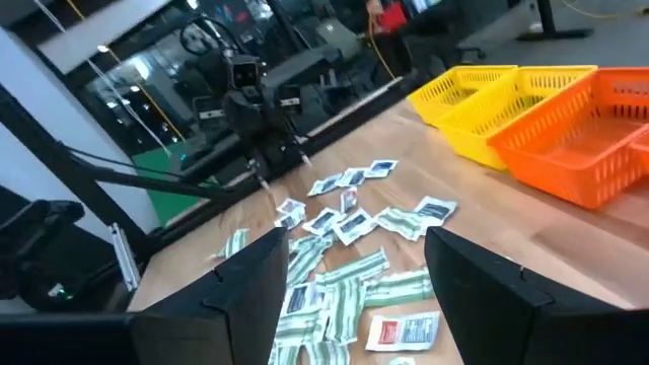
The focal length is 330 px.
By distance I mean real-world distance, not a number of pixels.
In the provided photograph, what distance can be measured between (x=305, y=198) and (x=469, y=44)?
3.256 metres

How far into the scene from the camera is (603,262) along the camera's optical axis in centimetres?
24.5

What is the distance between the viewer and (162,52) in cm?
296.1

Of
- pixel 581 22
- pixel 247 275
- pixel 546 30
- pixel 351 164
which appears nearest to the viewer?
pixel 247 275

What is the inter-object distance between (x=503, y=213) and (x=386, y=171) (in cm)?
21.4

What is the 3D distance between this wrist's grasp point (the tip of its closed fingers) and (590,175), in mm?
243

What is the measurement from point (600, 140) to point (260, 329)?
0.408 m

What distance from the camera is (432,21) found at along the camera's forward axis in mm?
3012

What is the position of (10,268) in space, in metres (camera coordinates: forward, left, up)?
(0.689, 0.681, -0.180)

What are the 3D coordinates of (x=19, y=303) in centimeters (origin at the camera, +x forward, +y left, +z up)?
(70.7, 67.9, -26.2)

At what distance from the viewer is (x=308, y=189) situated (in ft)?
2.013

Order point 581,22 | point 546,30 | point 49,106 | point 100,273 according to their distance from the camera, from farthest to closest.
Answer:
point 546,30 → point 581,22 → point 49,106 → point 100,273

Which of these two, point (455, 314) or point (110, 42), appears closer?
point (455, 314)

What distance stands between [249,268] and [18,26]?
3.741 metres

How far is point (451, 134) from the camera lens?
423 millimetres

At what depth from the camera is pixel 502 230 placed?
31.6cm

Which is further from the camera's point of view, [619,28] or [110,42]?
[110,42]

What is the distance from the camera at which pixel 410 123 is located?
636 millimetres

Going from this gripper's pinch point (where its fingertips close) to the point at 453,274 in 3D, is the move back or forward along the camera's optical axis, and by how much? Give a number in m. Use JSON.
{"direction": "back", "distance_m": 0.023}

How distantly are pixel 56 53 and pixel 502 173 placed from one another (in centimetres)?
358.4

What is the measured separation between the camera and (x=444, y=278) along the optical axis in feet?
0.298

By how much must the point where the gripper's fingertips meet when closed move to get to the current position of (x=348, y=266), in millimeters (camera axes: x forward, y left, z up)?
(273, -8, -78)

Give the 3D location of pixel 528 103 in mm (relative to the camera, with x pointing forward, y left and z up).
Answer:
(459, -277, 111)

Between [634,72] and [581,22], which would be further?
[581,22]

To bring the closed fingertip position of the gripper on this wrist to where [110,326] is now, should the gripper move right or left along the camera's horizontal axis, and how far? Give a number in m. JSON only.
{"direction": "left", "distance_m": 0.034}

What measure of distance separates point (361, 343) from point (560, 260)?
180 mm

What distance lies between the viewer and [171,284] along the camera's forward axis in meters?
0.574
